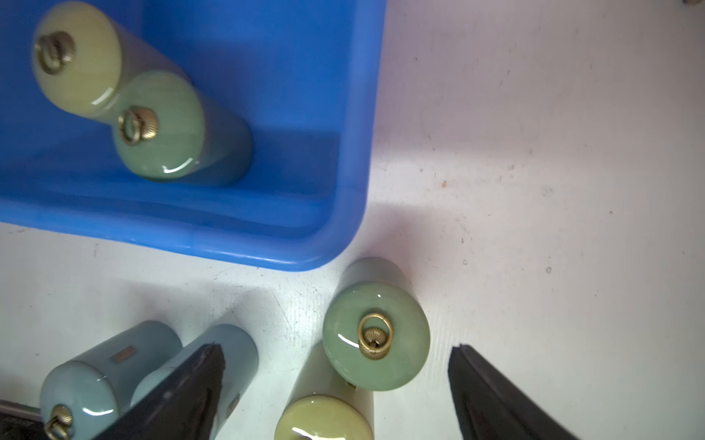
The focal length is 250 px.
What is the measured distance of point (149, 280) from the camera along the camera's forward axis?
0.977 ft

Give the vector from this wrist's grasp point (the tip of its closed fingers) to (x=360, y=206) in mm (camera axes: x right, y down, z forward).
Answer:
(10, -57, 44)

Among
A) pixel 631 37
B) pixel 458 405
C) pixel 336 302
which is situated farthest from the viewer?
pixel 631 37

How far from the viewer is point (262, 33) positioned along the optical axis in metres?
0.262

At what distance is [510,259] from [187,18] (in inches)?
16.50

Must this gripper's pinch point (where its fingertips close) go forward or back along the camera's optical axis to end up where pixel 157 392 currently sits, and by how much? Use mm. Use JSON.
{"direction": "back", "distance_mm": 27}

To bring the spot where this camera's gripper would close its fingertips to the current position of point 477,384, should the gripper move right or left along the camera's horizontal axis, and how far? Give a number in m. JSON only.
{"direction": "right", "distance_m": 0.043}

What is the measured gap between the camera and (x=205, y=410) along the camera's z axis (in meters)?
0.083

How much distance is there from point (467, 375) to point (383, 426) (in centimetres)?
25.3

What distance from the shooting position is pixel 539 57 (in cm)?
23.2

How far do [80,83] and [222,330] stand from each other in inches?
9.51

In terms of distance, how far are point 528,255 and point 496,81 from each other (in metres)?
0.162

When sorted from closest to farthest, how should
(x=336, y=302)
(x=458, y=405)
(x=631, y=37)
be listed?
(x=458, y=405), (x=336, y=302), (x=631, y=37)

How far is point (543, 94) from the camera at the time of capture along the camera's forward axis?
23.4 centimetres

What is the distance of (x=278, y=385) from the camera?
0.941 feet

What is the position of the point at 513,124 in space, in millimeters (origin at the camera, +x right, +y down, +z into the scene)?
(167, -86, 239)

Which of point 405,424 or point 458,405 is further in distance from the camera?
point 405,424

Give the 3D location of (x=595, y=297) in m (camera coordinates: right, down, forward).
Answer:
(0.249, 0.071, 0.241)

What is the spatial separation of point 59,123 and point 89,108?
0.241 ft

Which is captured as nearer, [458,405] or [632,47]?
[458,405]

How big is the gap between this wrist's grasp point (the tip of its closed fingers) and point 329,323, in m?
0.093

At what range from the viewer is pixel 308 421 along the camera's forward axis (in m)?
0.186

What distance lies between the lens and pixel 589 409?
249 mm

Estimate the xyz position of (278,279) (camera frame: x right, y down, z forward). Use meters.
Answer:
(-0.071, 0.063, 0.278)

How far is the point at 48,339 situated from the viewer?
1.054 ft

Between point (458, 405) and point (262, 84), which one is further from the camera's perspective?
point (262, 84)

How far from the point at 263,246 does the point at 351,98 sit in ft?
0.311
